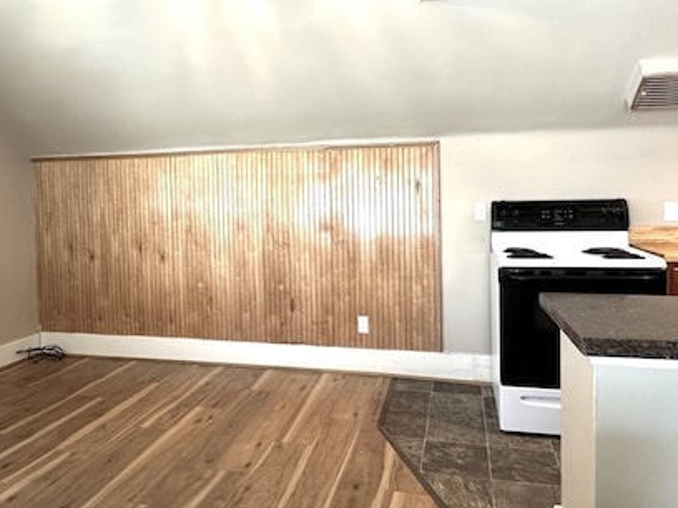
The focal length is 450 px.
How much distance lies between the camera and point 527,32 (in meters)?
2.22

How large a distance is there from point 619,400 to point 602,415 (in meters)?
0.06

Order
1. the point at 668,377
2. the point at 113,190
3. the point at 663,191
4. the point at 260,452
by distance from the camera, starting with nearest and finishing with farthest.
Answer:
the point at 668,377 → the point at 260,452 → the point at 663,191 → the point at 113,190

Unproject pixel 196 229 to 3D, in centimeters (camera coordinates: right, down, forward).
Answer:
(-114, -21, 354)

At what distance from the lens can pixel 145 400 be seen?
2.96 m

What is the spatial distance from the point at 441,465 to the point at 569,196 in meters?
1.86

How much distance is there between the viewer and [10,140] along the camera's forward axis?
140 inches

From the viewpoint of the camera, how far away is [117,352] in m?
3.79

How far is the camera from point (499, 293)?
2.46 meters

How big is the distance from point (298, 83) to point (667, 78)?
205 cm

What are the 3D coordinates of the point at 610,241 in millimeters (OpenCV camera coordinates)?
(1725, -95, 2858)

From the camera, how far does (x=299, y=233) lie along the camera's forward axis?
3.35 metres

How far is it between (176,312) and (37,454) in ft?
4.66

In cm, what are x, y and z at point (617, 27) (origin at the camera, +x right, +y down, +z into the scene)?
(140, -115, 216)

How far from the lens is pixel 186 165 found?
350 centimetres

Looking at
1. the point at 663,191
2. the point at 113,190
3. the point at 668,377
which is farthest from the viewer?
the point at 113,190

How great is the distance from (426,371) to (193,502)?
1802 millimetres

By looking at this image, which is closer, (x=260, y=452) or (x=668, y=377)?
(x=668, y=377)

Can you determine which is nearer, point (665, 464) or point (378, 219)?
point (665, 464)

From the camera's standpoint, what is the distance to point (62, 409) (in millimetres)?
2851

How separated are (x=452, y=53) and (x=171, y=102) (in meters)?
1.88

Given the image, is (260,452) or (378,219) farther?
(378,219)

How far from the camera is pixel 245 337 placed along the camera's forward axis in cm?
354
